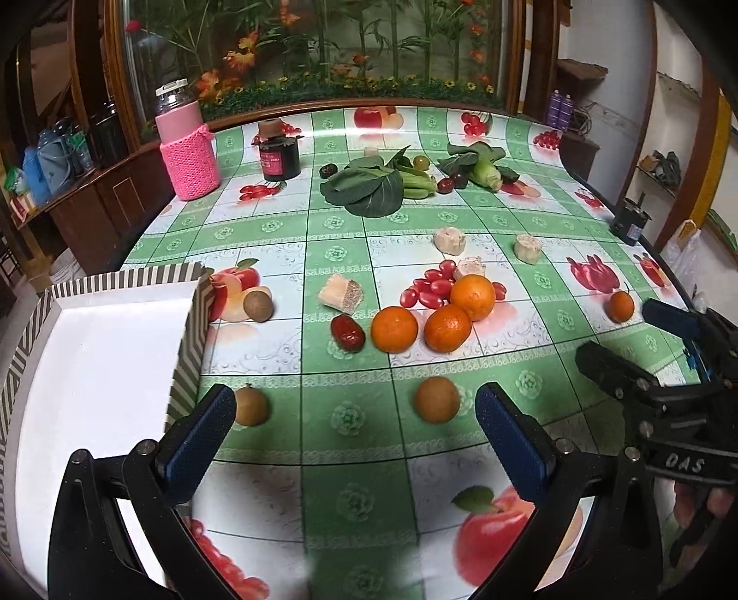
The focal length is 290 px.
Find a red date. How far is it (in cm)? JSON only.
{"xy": [347, 333], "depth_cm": 18.2}
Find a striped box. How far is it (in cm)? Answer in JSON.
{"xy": [194, 323], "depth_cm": 17.6}
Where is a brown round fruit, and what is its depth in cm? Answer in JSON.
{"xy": [437, 399], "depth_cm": 14.5}
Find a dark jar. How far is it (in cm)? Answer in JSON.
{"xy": [280, 159], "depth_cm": 34.9}
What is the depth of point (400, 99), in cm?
97.7
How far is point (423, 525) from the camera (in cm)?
11.2
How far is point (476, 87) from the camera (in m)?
0.97
